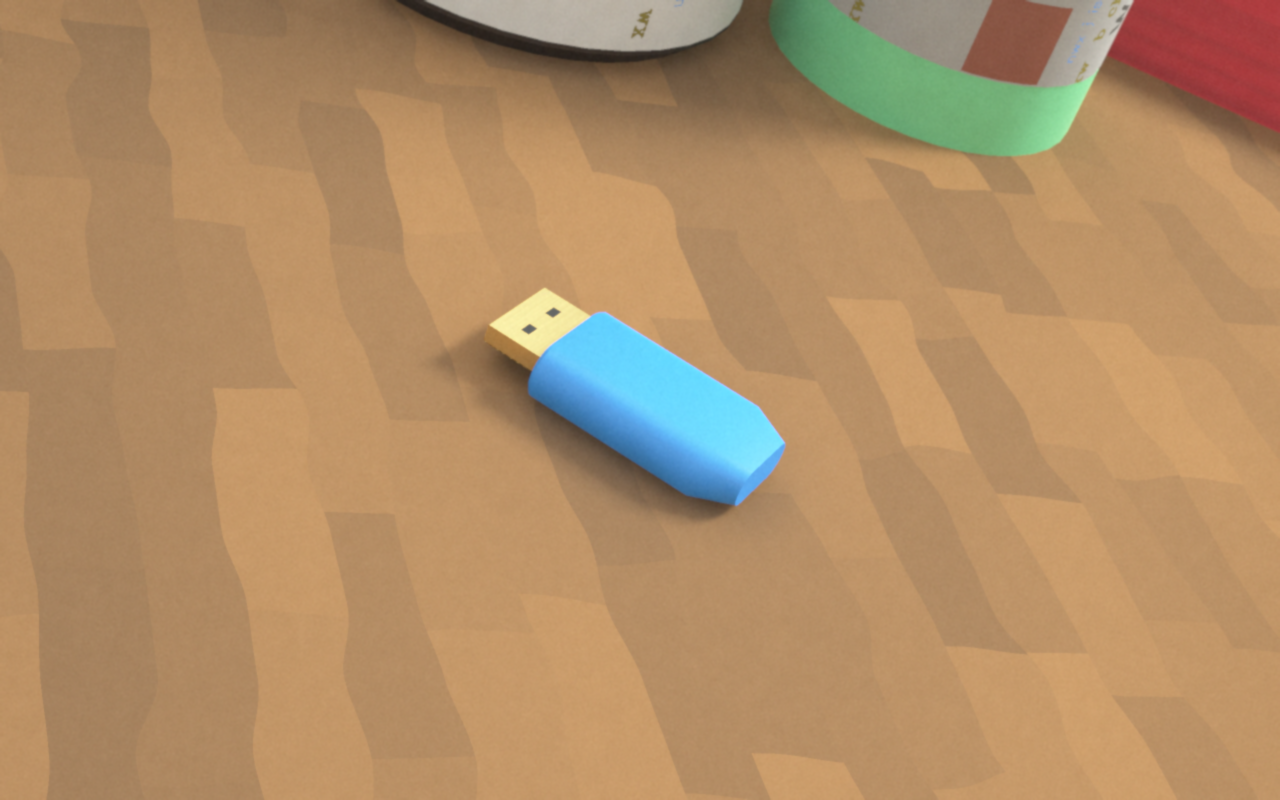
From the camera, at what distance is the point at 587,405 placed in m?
0.26

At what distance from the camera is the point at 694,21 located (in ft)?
1.16

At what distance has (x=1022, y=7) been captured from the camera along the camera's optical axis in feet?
1.15

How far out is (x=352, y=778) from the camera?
0.21 meters

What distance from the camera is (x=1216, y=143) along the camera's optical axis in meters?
0.40

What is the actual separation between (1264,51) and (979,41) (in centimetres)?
9.0

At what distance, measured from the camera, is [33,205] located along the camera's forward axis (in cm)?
27.0

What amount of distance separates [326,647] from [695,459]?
0.191ft

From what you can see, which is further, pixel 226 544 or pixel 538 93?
pixel 538 93

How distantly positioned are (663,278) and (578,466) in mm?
51

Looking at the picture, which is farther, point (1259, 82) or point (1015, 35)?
point (1259, 82)

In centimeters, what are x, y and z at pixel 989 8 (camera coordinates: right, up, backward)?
(6.1, 6.8, -34.9)

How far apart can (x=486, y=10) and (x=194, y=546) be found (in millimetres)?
137

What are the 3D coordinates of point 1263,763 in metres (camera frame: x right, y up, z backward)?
(0.080, -0.046, -0.257)

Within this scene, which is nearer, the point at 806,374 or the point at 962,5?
the point at 806,374

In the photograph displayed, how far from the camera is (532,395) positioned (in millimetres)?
268

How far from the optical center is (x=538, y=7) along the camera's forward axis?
33.6cm
